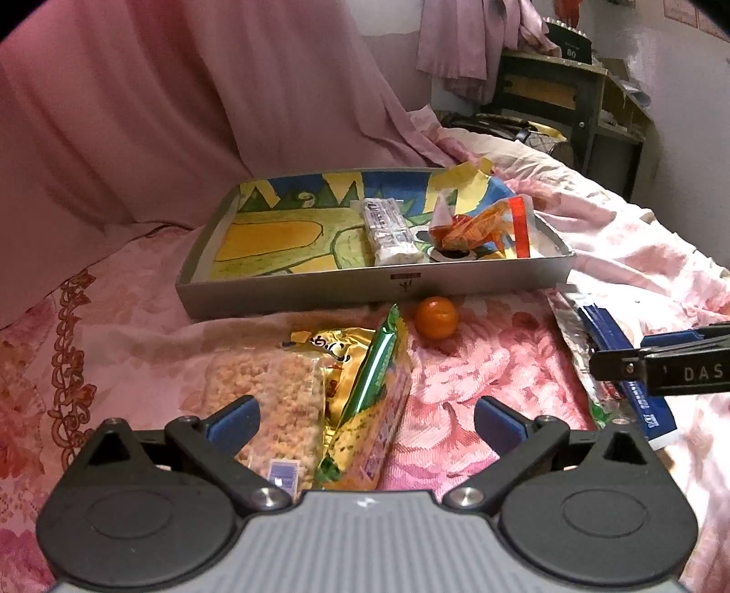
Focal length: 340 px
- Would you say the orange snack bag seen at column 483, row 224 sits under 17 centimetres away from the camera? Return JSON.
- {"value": false}
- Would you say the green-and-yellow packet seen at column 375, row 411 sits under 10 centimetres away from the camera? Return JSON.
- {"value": false}
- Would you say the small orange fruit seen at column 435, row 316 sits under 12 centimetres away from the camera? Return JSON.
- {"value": false}
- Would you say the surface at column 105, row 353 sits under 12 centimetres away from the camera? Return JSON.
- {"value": false}
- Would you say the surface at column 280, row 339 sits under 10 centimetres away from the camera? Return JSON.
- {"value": false}
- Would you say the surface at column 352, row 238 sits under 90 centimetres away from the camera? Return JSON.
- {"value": true}
